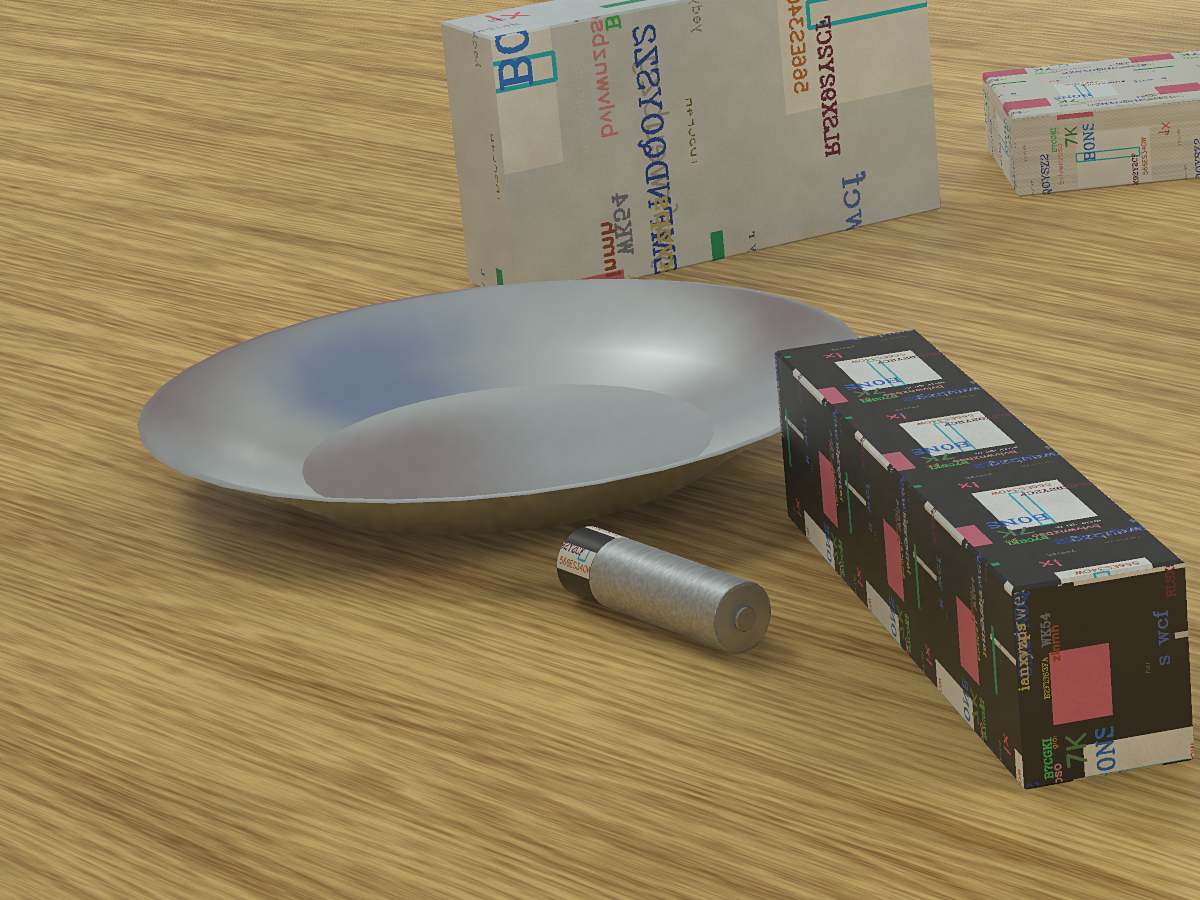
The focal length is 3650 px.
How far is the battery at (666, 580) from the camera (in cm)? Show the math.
Real size ~ 1.8 cm
Edges: (651, 622), (676, 555)
Apparent size = sqrt((676 - 651)**2 + (622 - 555)**2) = 72 px
Distance = focal length * real size / apparent size = 3650 * 1.8 / 72 = 91.2 cm
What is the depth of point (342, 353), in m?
1.122
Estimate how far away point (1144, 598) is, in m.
0.795
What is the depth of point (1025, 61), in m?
1.494
